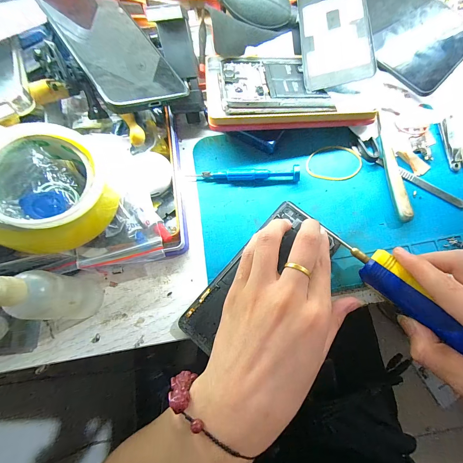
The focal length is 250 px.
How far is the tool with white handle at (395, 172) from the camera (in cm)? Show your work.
Edge pixels: (378, 111), (408, 221)
Physical size across the view ~ 12.3 cm
Size in pixels = sqrt((408 - 378)**2 + (221 - 111)**2) = 114 px
Distance = focal length * physical size / size in pixels = 250 * 12.3 / 114 = 27.0 cm
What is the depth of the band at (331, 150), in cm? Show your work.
Edge pixels: (305, 164), (362, 164)
Physical size across the view ~ 6.4 cm
Size in pixels = 362 - 305 = 57 px
Distance = focal length * physical size / size in pixels = 250 * 6.4 / 57 = 28.1 cm
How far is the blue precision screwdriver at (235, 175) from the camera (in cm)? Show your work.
Edge pixels: (185, 175), (300, 174)
Physical size across the view ~ 12.2 cm
Size in pixels = sqrt((300 - 185)**2 + (175 - 174)**2) = 115 px
Distance = focal length * physical size / size in pixels = 250 * 12.2 / 115 = 26.5 cm
